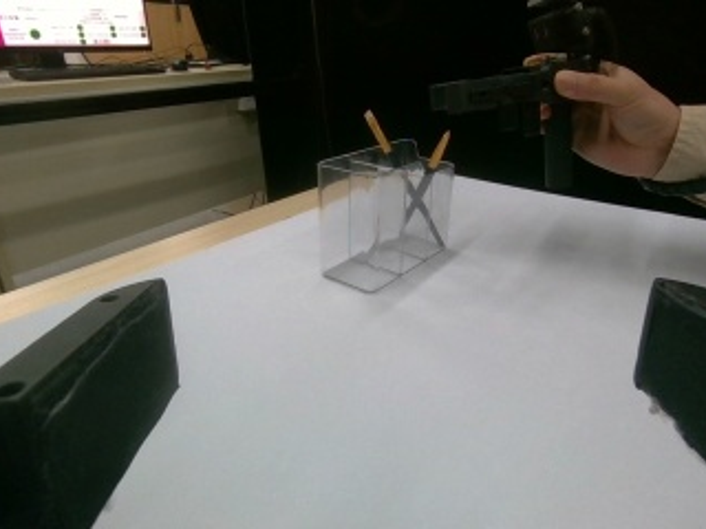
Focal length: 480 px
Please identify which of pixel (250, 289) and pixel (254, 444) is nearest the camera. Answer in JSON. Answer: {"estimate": "pixel (254, 444)"}
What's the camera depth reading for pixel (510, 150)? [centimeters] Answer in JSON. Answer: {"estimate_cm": 116.3}
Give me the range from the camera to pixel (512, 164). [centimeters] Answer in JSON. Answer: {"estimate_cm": 117.3}
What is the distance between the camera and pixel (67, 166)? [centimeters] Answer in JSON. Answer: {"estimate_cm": 137.6}
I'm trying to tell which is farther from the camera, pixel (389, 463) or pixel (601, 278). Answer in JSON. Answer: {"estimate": "pixel (601, 278)"}
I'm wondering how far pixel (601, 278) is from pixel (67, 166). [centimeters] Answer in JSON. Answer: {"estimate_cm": 145.3}
